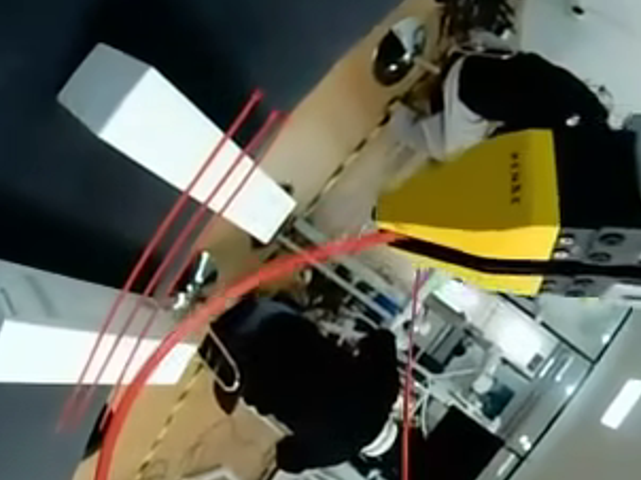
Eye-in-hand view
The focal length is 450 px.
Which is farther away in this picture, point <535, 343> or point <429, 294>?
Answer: point <535, 343>
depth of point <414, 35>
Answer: around 2.00 m
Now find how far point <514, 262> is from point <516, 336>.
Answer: around 5.85 m
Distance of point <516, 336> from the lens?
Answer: around 5.28 m
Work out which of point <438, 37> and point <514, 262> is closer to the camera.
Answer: point <514, 262>
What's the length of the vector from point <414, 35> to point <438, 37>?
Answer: around 0.24 m
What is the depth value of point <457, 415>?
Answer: around 2.06 m
